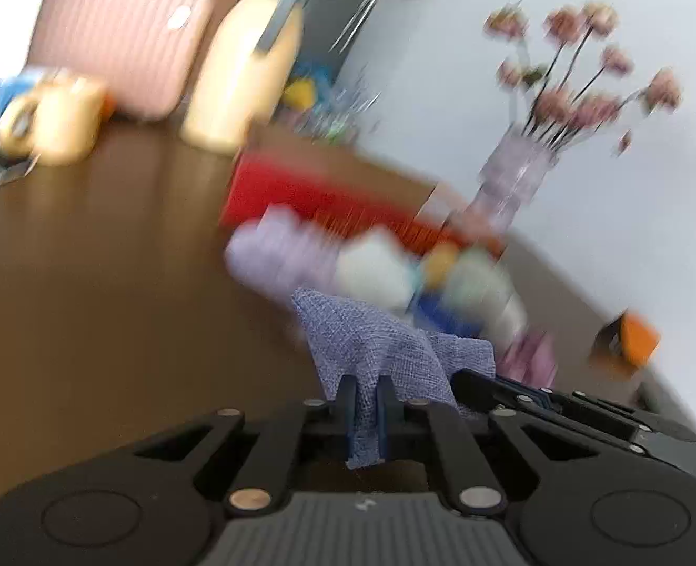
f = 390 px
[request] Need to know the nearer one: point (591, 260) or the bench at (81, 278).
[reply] Pretty sure it's the bench at (81, 278).
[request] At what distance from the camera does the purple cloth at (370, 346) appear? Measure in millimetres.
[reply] 154 millimetres from the camera.
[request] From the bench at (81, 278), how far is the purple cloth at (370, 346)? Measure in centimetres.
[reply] The distance is about 20.6 centimetres.
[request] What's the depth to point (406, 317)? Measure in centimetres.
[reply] It's roughly 32.0 centimetres from the lens.
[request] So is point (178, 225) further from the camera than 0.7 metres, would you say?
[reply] No.
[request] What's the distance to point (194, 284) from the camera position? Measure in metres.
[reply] Approximately 0.276 metres.
